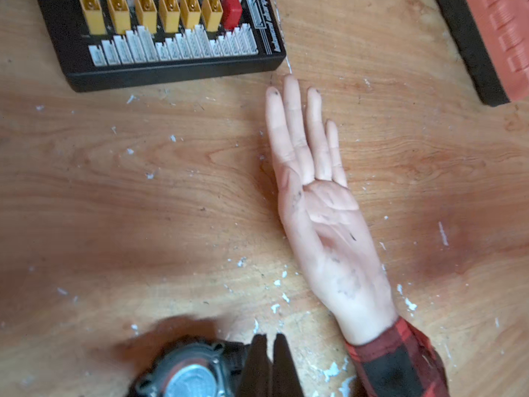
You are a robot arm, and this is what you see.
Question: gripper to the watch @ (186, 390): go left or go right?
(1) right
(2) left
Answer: 2

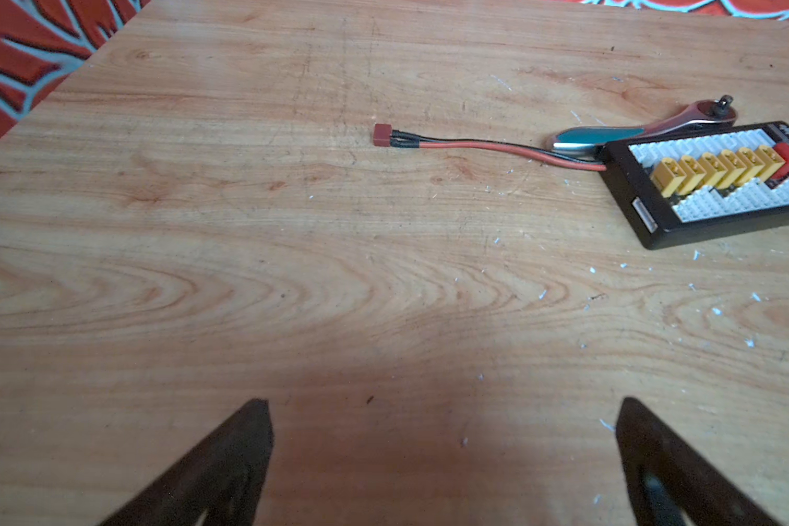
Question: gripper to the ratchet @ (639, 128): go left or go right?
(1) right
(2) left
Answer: 1

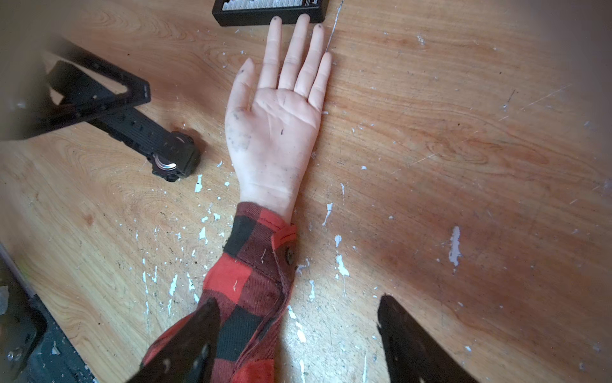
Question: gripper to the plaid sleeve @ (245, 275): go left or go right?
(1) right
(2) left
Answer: 2

